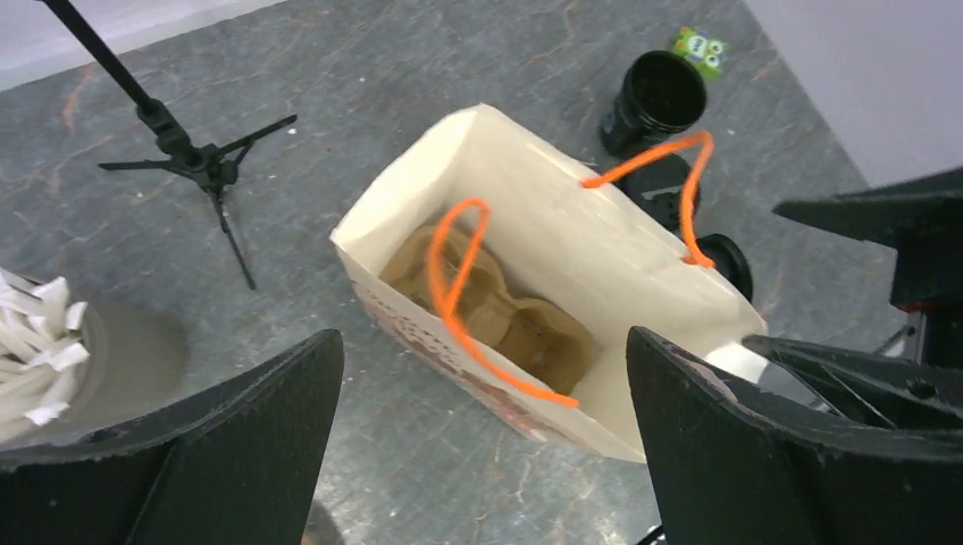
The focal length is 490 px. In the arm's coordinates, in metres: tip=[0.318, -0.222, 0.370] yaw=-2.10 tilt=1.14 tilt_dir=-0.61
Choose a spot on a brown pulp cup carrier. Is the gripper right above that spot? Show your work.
Brown pulp cup carrier: pixel (522, 326)
Where the gripper would land: (421, 381)
Gap right in the picture ≈ 0.090 m
Gap up in the picture ≈ 0.049 m
Picture right, in the arm's axes = (cos(yaw), sin(yaw)) = (cos(-2.10), sin(-2.10)) = (-0.505, -0.863)
Picture up, in the arm's axes = (-sin(yaw), cos(yaw)) = (0.863, -0.505)
Move = gap right · picture right + gap up · picture up = 0.090 · (-0.505, -0.863) + 0.049 · (0.863, -0.505) = (-0.003, -0.102) m
Target = tip + move = (0.318, -0.222) + (-0.003, -0.102) = (0.315, -0.324) m
Distance to move = √((-0.003)² + (-0.102)²) = 0.102 m
Lined up (within 0.02 m)? 0.102 ≥ 0.02, so no
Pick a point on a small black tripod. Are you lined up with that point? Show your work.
Small black tripod: pixel (199, 164)
Where the gripper would land: (421, 381)
Gap right in the picture ≈ -0.201 m
Gap up in the picture ≈ 0.180 m
Picture right, in the arm's axes = (cos(yaw), sin(yaw)) = (cos(-2.10), sin(-2.10)) = (-0.505, -0.863)
Picture up, in the arm's axes = (-sin(yaw), cos(yaw)) = (0.863, -0.505)
Move = gap right · picture right + gap up · picture up = -0.201 · (-0.505, -0.863) + 0.180 · (0.863, -0.505) = (0.257, 0.083) m
Target = tip + move = (0.318, -0.222) + (0.257, 0.083) = (0.575, -0.139) m
Distance to move = √(0.257² + 0.083²) = 0.270 m
Lined up (within 0.02 m)? 0.270 ≥ 0.02, so no
